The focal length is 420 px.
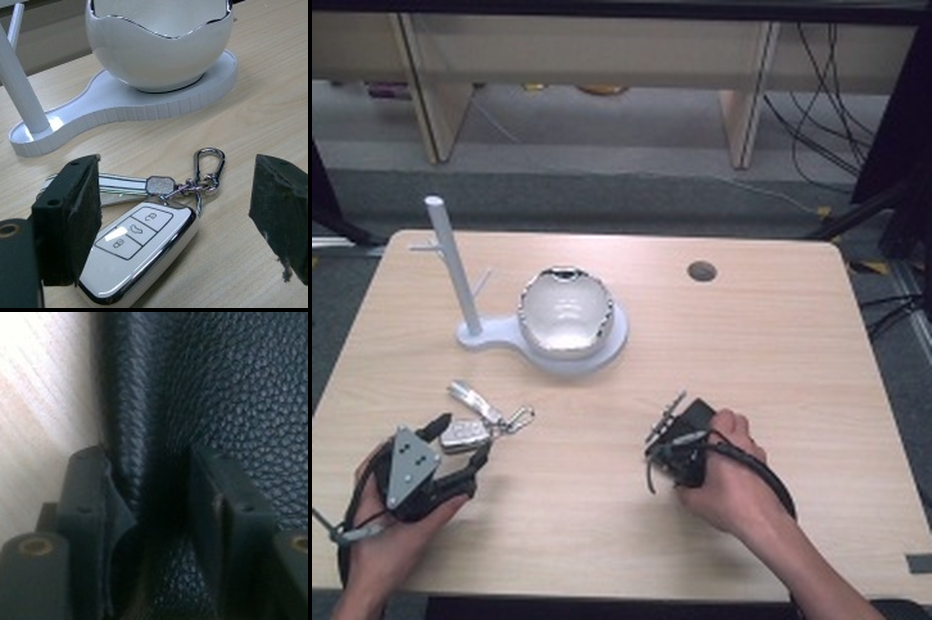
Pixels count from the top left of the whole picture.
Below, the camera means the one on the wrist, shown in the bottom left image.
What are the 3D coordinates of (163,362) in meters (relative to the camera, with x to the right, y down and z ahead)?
(0.002, -0.022, 0.088)

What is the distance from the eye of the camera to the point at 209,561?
8.2cm

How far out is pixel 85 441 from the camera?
0.369 ft

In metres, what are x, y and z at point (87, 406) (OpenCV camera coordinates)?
(-0.018, -0.016, 0.111)

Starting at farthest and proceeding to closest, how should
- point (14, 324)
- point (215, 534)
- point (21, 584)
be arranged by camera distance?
point (14, 324) → point (215, 534) → point (21, 584)

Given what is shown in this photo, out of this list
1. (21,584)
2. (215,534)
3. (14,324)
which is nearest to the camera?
(21,584)

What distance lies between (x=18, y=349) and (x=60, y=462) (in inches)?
1.25

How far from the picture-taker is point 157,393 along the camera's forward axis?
0.088m

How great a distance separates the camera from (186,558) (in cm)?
9.6

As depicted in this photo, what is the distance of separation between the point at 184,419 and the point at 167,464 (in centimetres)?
1.0

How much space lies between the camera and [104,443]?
0.094 m

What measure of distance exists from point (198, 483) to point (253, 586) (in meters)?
0.023

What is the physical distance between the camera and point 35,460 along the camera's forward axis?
4.30 inches

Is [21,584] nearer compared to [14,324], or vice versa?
[21,584]

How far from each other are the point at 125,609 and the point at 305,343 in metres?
0.071

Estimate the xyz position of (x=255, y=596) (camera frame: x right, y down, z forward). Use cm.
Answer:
(1.8, 2.3, 7.8)

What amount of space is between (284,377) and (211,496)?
0.115ft

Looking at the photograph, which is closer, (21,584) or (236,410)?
(21,584)

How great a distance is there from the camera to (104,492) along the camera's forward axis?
7.9 cm

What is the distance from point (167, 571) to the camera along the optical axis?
95 mm

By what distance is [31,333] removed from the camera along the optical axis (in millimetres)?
105

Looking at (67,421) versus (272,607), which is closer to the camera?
(272,607)
